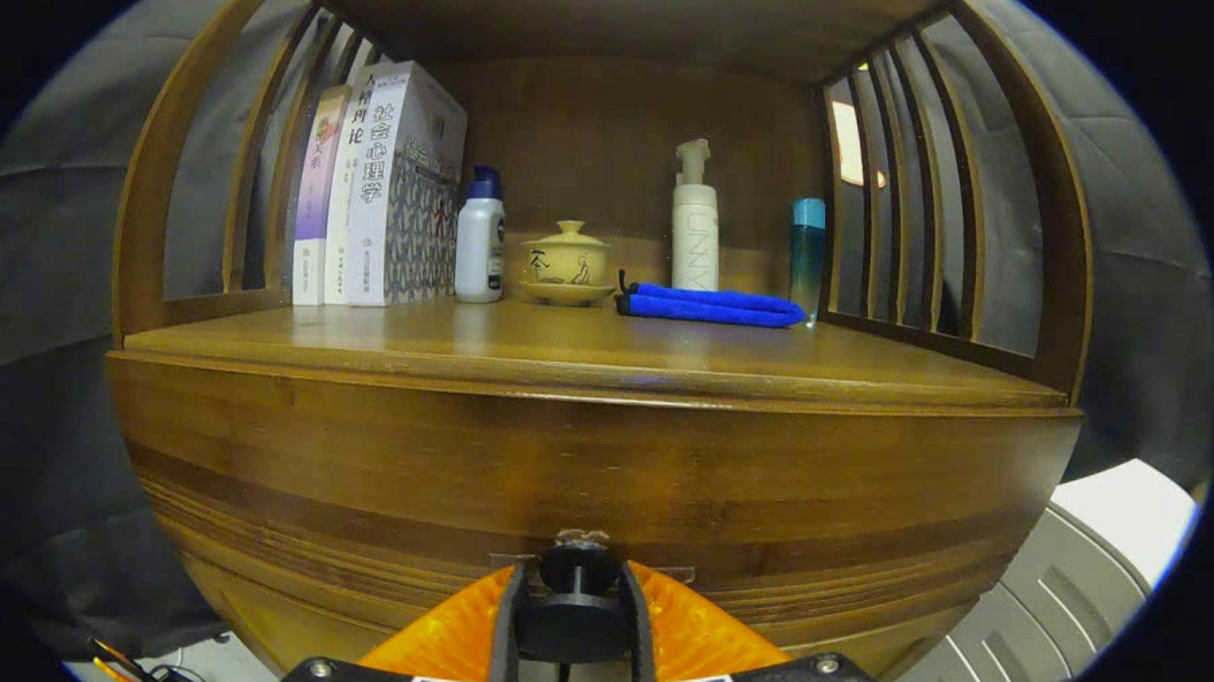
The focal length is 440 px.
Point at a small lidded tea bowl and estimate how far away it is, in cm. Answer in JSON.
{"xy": [565, 260], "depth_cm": 34.8}
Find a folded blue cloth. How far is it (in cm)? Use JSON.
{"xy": [709, 304], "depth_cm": 31.3}
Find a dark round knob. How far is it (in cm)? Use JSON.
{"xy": [578, 607], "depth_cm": 10.9}
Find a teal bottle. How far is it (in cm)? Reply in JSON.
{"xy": [808, 256], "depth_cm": 35.8}
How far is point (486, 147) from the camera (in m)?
0.427
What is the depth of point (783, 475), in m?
0.137
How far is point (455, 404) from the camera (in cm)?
13.7
